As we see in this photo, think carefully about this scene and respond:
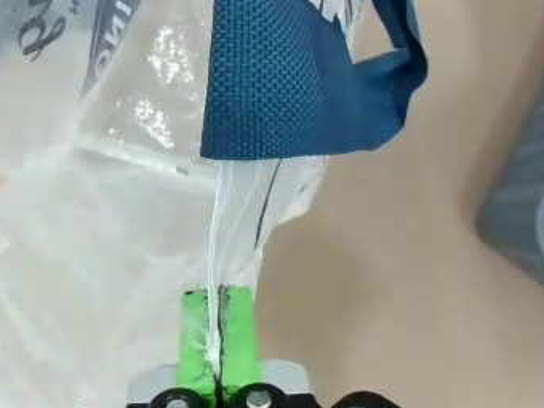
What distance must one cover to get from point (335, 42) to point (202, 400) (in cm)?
8.5

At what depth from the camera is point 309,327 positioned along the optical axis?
1.311ft

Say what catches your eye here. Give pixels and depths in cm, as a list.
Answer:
- blue handle (290,60): 11.1 cm

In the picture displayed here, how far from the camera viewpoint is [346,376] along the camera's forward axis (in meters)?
0.399

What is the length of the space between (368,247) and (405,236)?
2.7cm

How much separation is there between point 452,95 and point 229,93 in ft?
1.082

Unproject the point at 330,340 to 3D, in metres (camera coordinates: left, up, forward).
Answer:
(-0.042, -0.095, 0.399)

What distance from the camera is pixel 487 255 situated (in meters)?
0.400

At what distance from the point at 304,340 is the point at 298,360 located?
0.016 metres

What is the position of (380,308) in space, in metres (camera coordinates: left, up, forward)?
(-0.077, -0.073, 0.400)

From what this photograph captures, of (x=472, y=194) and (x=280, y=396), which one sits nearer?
(x=280, y=396)

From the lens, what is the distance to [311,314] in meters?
0.400

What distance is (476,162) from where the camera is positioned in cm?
40.2

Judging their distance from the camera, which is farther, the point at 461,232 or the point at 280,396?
the point at 461,232

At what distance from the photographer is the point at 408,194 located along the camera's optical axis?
1.316ft

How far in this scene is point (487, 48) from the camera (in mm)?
403

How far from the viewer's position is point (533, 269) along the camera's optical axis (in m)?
0.365
